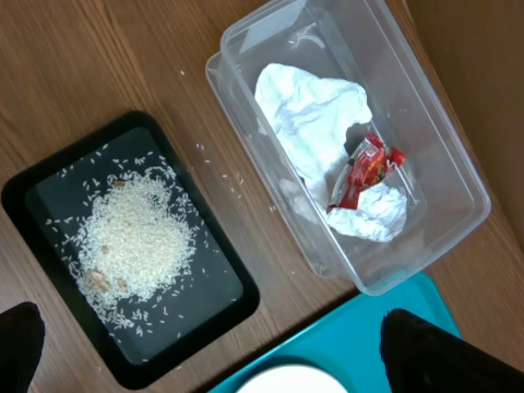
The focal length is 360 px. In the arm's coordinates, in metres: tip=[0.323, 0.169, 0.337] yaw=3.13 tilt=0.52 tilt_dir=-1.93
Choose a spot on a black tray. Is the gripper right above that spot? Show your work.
Black tray: at (44, 192)
Going straight down, the gripper lands at: (159, 234)
Offset right in the picture ≈ -0.132 m
Offset up in the picture ≈ 0.048 m
Picture right, in the arm's axes = (cos(yaw), sin(yaw)) = (cos(3.13), sin(3.13)) = (-1.000, 0.012)
Picture up, in the arm's axes = (-sin(yaw), cos(yaw)) = (-0.012, -1.000)
Move = offset right × picture right + offset up × picture up = -0.132 × (-1.000, 0.012) + 0.048 × (-0.012, -1.000) = (0.131, -0.050) m
Target = tip + move = (0.323, 0.169) + (0.131, -0.050) = (0.454, 0.119) m
Distance to move = √(0.131² + (-0.050)²) = 0.140 m
Lined up (within 0.02 m)? 0.140 ≥ 0.02, so no
